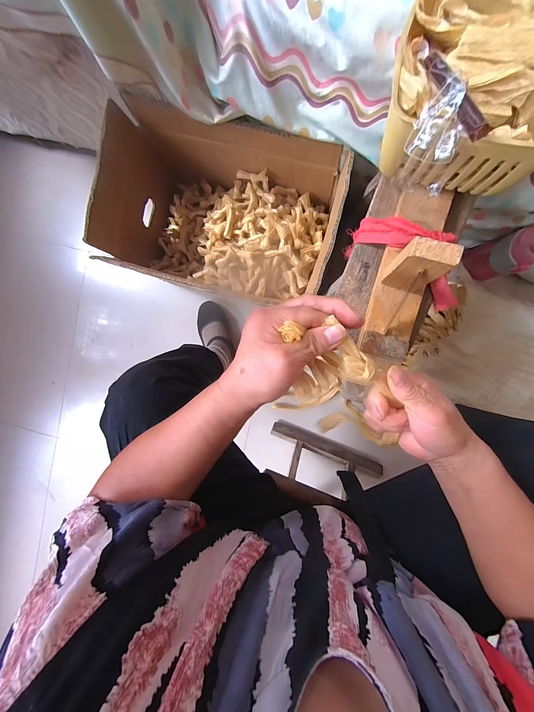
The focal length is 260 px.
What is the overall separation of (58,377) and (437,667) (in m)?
1.003

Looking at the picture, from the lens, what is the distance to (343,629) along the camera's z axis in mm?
208

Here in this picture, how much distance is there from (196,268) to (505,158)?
0.583m

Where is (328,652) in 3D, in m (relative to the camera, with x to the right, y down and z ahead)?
(0.041, 0.197, 0.170)

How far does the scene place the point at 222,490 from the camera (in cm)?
36.5

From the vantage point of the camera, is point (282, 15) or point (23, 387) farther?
point (23, 387)

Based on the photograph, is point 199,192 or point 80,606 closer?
point 80,606

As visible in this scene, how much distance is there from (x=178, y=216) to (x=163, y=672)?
78.9cm

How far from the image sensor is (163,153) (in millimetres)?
623

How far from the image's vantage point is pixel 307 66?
350 millimetres

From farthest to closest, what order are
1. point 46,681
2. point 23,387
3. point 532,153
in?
point 23,387
point 532,153
point 46,681

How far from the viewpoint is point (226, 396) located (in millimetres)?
228

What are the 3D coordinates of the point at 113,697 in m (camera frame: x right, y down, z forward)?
(-0.082, 0.184, 0.137)

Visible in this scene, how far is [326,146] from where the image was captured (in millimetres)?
452

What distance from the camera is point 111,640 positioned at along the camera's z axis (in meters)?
0.156

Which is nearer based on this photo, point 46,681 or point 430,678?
point 46,681

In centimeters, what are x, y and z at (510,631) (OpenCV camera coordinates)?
(22.5, 25.4, 23.5)

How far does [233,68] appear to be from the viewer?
0.350 metres

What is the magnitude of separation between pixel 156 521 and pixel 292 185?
67.0 centimetres

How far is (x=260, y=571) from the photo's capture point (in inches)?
9.76

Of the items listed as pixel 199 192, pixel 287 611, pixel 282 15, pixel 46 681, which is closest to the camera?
pixel 46 681

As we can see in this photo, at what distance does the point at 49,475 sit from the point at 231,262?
94.1 cm

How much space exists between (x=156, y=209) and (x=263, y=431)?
66.4 centimetres
